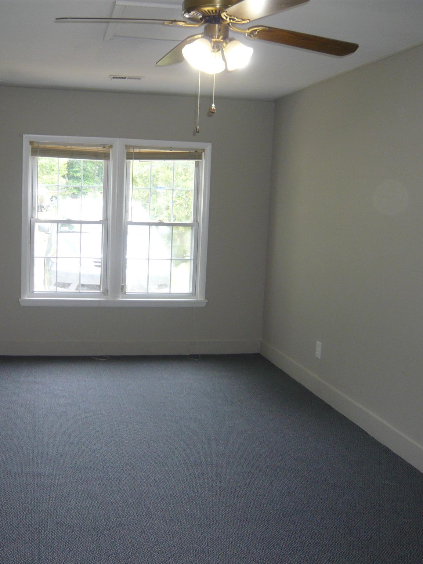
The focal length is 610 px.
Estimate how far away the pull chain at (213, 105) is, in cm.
238.6
